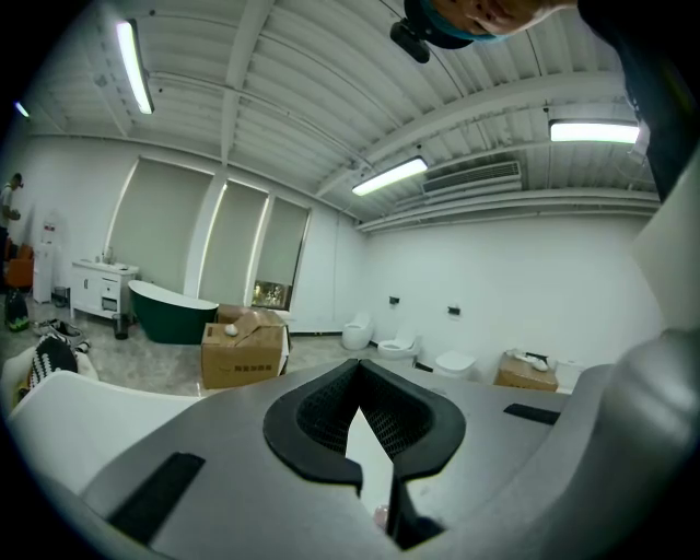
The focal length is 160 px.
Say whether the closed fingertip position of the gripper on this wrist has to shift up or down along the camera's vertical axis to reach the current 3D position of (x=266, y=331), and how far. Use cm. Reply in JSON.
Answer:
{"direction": "down", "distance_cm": 42.4}

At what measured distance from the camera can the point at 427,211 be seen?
2.21m

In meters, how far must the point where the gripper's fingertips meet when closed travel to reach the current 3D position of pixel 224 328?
1.90

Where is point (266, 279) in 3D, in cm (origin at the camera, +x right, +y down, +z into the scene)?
(-150.4, -0.3, 262.4)

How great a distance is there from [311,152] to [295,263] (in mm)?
1832

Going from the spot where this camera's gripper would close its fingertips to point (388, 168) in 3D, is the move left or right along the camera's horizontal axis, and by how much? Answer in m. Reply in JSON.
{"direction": "right", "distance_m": 0.391}

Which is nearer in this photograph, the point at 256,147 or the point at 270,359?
the point at 270,359

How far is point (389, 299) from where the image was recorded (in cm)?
299.8

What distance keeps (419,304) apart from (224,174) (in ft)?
12.48

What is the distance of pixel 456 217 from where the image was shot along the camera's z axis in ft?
7.30

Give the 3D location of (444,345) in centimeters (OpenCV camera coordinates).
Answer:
(132.7, 96.7, 216.8)

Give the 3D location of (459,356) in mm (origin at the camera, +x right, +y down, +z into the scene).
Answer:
(1303, 947, 1735)

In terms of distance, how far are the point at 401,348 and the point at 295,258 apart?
2.32 m

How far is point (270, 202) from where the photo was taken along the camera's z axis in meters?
2.51

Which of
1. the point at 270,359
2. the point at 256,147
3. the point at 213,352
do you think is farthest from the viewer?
the point at 256,147

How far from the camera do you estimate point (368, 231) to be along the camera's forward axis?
12.476 ft

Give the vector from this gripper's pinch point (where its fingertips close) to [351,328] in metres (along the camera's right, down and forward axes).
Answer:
(-0.057, 0.802, 2.693)

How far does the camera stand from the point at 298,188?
249.5 centimetres

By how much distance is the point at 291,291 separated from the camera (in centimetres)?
290.4

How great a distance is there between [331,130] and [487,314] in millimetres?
2941

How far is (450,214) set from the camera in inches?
91.31

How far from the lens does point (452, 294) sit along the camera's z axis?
7.255ft

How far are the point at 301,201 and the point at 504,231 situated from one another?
10.860 ft

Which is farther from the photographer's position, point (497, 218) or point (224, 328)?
point (497, 218)

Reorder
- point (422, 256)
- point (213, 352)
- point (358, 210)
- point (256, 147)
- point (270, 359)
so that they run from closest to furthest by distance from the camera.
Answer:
point (213, 352) < point (270, 359) < point (256, 147) < point (422, 256) < point (358, 210)

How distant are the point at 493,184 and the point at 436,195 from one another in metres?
0.78

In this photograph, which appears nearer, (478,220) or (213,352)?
(213,352)
